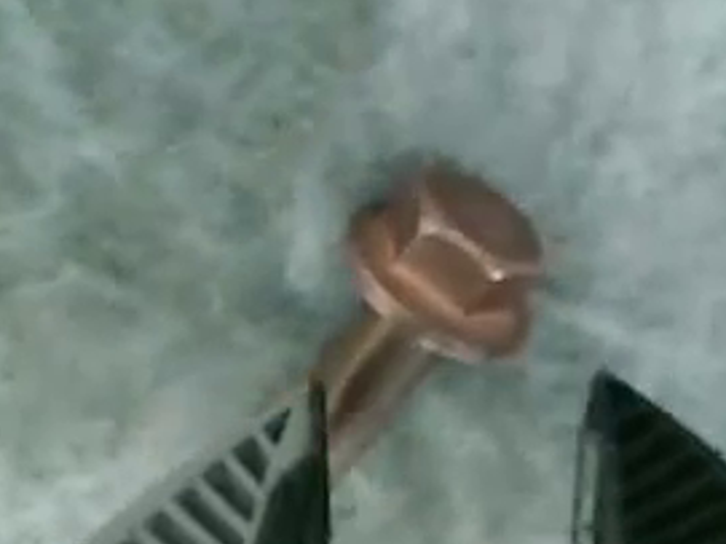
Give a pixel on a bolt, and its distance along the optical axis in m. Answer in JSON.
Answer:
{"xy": [440, 263], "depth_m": 0.122}

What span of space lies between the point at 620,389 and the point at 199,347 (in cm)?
4.9

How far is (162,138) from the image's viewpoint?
13.4cm

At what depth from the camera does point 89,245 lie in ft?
0.459

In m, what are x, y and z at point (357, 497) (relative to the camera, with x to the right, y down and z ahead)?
(-0.001, 0.028, 0.149)

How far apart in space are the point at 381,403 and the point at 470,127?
0.033 metres

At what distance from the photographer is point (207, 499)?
4.30 inches

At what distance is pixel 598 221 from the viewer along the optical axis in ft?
0.438

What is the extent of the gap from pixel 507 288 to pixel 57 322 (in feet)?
0.178

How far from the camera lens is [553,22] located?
0.125m

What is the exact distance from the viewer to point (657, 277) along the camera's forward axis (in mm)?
136

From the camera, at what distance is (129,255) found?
0.459 feet

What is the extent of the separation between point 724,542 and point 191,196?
2.68 inches

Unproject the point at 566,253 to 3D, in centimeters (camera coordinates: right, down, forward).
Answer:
(2.3, -0.2, 13.6)

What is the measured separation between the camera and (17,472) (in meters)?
0.151
